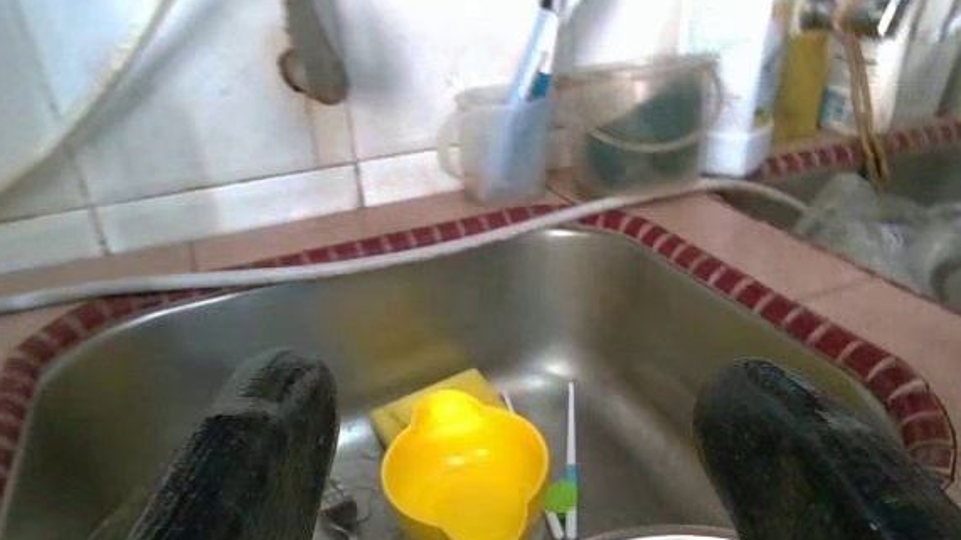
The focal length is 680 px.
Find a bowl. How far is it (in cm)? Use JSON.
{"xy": [467, 466], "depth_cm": 46.1}
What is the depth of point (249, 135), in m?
0.491
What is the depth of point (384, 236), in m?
0.495
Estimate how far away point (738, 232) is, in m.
0.471
